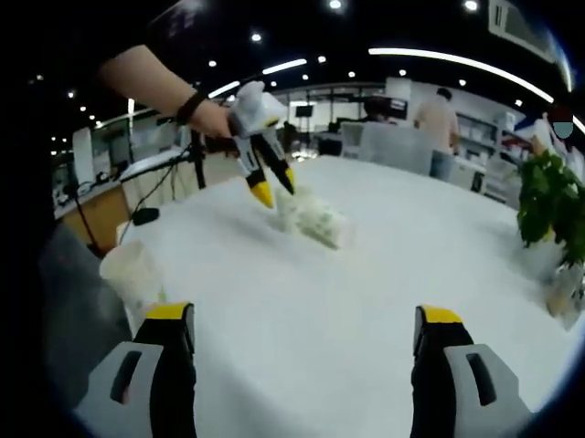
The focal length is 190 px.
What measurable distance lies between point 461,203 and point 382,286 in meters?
0.62

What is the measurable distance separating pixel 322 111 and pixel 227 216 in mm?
5732

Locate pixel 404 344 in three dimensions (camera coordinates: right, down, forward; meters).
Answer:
(0.122, 0.145, 0.173)

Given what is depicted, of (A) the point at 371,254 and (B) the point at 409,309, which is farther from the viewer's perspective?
(A) the point at 371,254

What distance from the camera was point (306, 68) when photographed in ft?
14.11

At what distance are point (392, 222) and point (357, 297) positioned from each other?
0.26 meters

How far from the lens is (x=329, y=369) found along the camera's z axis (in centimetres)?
15.9

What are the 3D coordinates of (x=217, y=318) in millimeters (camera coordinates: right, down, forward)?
(-109, 125, 212)

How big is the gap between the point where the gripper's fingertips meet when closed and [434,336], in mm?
83

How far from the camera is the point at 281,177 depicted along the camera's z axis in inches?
13.31

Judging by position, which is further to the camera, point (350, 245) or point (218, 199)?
point (218, 199)

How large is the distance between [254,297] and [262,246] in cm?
12.0

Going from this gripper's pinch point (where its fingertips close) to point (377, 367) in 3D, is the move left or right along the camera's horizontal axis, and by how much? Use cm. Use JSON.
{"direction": "right", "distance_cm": 7.0}

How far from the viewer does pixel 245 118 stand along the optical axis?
0.836 ft

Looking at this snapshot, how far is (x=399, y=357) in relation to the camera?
159mm

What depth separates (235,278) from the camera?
280 millimetres

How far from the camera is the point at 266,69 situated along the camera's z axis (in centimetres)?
378.7

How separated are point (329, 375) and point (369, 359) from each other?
0.05m

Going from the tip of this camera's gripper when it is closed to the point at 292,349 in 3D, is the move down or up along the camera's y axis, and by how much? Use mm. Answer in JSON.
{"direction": "down", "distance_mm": 86}

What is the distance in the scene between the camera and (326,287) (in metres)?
0.27

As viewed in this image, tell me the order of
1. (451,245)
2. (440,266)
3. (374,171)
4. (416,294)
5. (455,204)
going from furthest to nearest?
(374,171), (455,204), (451,245), (440,266), (416,294)

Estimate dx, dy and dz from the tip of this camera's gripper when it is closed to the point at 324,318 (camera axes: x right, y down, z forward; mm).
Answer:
(17, 64, 93)

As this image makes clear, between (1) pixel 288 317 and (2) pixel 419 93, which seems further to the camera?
(2) pixel 419 93

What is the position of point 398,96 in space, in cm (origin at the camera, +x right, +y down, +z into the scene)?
(244.2, -316.8, 367.6)

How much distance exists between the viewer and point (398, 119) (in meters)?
2.40

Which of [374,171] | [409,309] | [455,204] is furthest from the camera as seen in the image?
[374,171]

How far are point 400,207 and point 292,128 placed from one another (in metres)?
5.46
